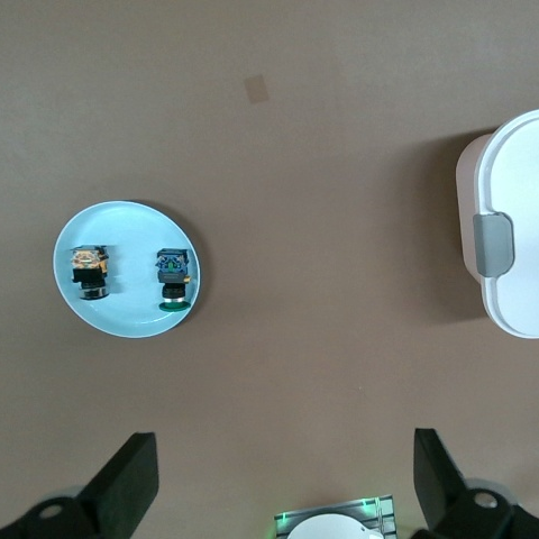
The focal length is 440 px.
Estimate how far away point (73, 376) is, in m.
0.611
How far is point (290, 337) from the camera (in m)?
0.602
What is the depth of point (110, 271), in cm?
56.4
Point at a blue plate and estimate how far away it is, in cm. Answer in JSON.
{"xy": [134, 230], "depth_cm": 54.9}
